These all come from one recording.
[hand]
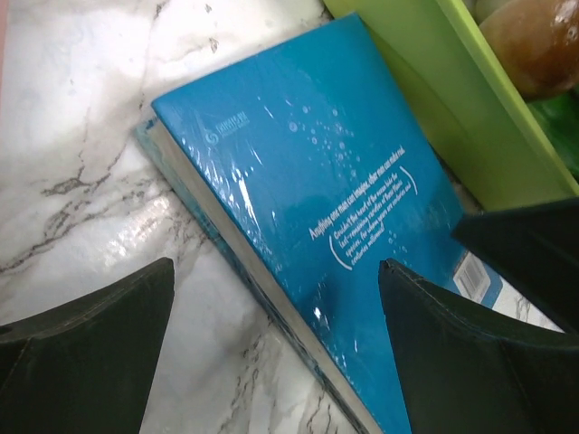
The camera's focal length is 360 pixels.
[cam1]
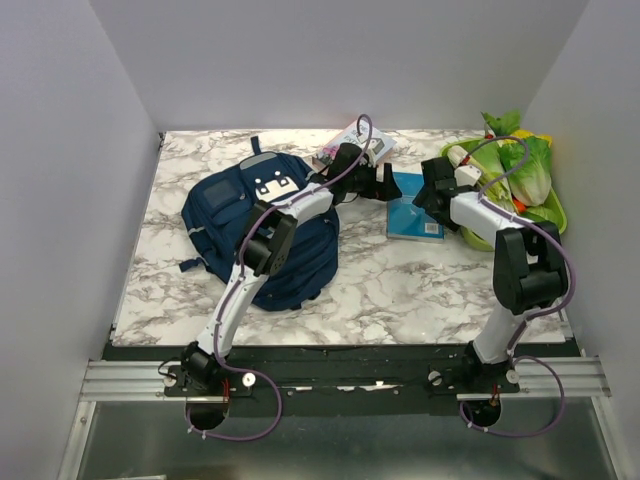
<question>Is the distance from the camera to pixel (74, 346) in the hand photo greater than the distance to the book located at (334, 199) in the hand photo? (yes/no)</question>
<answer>no</answer>
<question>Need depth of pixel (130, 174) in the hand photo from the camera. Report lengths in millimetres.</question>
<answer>152</answer>
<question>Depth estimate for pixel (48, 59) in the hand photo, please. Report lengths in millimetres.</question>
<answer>141</answer>
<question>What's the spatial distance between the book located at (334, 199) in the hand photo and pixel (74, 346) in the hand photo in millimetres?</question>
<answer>128</answer>
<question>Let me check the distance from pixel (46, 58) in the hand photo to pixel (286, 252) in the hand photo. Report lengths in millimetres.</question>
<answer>126</answer>
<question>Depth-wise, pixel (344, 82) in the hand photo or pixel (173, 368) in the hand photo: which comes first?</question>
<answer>pixel (173, 368) in the hand photo</answer>
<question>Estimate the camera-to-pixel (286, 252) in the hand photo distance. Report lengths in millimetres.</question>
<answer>159</answer>
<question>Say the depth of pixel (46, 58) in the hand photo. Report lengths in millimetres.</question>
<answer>141</answer>
